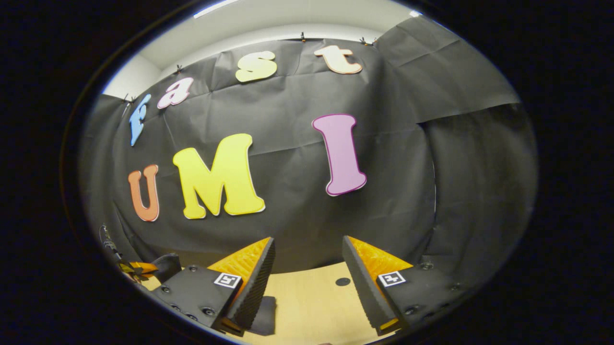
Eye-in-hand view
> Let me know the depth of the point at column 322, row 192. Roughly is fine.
Approximately 50cm.
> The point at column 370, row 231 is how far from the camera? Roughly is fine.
It's about 56cm away.
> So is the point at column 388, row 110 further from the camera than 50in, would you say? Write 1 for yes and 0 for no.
0
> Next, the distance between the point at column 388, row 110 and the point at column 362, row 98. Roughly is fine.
roughly 13cm
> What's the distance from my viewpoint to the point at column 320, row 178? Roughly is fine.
Roughly 49cm from the viewpoint.
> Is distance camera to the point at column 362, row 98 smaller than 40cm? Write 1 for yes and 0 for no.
0
